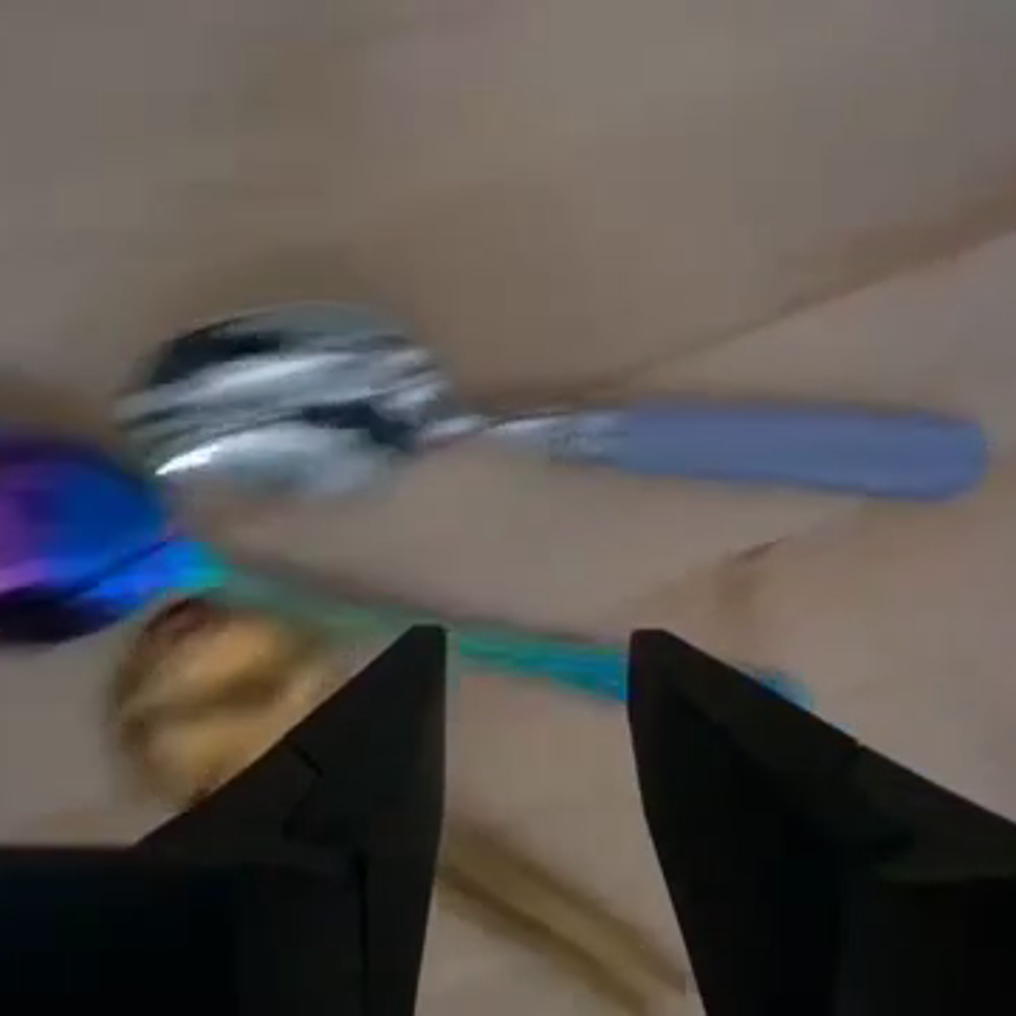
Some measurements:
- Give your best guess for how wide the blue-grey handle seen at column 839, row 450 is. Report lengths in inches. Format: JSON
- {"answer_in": 0.6}
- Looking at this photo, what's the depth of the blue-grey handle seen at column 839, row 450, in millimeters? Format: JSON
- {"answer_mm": 185}
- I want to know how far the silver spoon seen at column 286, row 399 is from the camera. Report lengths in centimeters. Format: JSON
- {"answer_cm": 16.4}
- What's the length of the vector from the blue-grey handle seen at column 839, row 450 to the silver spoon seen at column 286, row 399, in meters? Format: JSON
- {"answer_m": 0.110}
